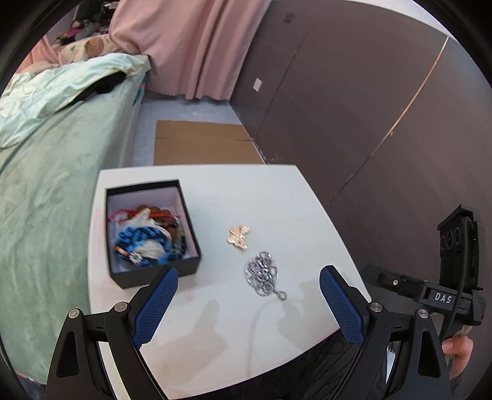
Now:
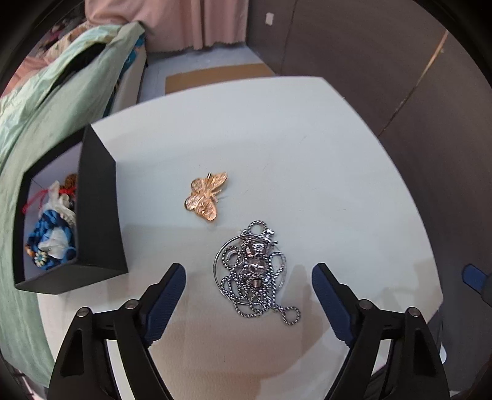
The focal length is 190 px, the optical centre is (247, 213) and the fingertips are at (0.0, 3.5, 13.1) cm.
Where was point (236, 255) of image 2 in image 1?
[255, 266]
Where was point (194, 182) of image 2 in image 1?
[231, 229]
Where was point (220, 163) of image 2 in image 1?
[238, 217]
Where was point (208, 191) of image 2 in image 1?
[240, 234]
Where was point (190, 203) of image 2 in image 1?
[230, 239]
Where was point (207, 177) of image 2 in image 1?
[239, 227]
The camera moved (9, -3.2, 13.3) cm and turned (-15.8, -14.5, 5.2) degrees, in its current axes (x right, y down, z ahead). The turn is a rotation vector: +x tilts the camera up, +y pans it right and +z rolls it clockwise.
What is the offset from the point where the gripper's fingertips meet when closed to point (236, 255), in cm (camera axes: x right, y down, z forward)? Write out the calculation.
Same point in image 1: (255, 266)
Lens distortion: small
Without the rotation = (255, 266) rotated by (15.8, 14.5, -5.2) degrees = (306, 210)
Shift in x = 306 - 236 = 70 px
Pixels from centre = 306 - 247 = 59 px
Depth = (focal length * move right - pixels from centre * move ahead) / shift = (190 * 9 - 59 * 13.3) / 70 = (1710 - 784.7) / 70 = 925.3 / 70 = 13.2 cm
Right of the camera = (x - centre x) * depth / focal length = (236 - 247) * 13.2 / 190 = -0.8 cm
Down from the camera = (y - centre y) * depth / focal length = (255 - 213) * 13.2 / 190 = 2.9 cm
Offset = (right, down, depth) - fingertips = (-0.8, 2.9, 13.2) - (0.0, 3.5, 13.1) = (-0.8, -0.6, 0.1) cm
Is that point where the fingertips would close? yes
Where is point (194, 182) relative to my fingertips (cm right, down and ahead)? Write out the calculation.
Same point in image 1: (231, 229)
Lens distortion: small
Without the rotation = (231, 229) rotated by (15.8, 14.5, -5.2) degrees = (279, 175)
Shift in x = 279 - 194 = 85 px
Pixels from centre = 279 - 247 = 32 px
Depth = (focal length * move right - pixels from centre * move ahead) / shift = (190 * 9 - 32 * 13.3) / 85 = (1710 - 425.6) / 85 = 1284.4 / 85 = 15.1 cm
Right of the camera ≈ -4.4 cm
Down from the camera ≈ -2.6 cm
Offset = (right, down, depth) - fingertips = (-4.4, -2.6, 15.1) - (0.0, 3.5, 13.1) = (-4.4, -6.1, 2.0) cm
Is that point where the fingertips would close? no
